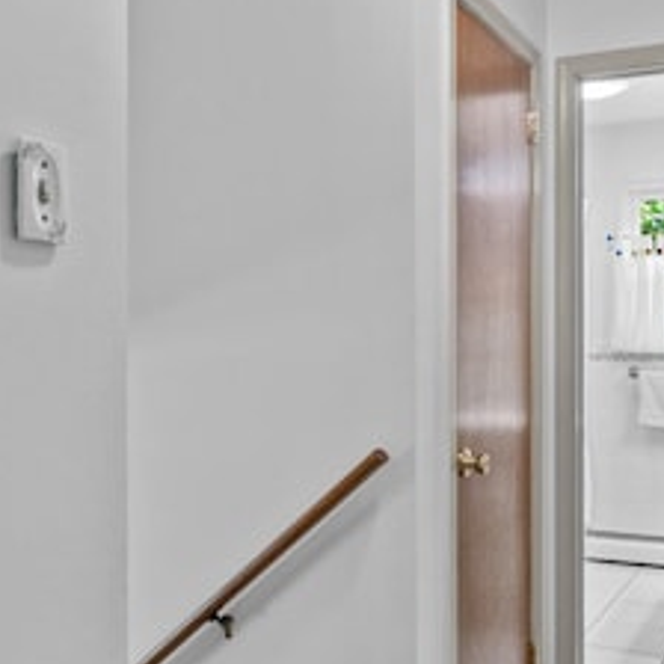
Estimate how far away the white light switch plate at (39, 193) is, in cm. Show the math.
Opposite edges: (36, 140), (40, 245)
Actual size ≈ 12.3 cm
Apparent size = sqrt((40 - 36)^2 + (245 - 140)^2) = 105 px
Focal length ≈ 1020 px
Depth = focal length * actual size / apparent size = 1020 * 12.3 / 105 = 119.5 cm
